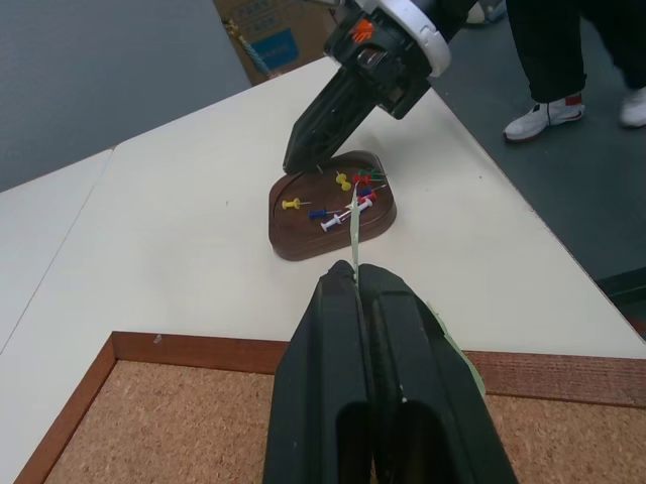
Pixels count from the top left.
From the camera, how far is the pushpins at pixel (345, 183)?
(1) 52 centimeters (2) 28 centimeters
2
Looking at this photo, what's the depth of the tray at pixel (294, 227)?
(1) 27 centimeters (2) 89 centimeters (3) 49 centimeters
1
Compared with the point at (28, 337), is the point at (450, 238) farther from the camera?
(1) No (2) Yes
1
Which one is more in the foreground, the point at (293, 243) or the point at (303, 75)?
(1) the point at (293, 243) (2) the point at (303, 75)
1
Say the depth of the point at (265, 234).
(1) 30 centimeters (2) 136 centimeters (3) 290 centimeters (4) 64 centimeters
1
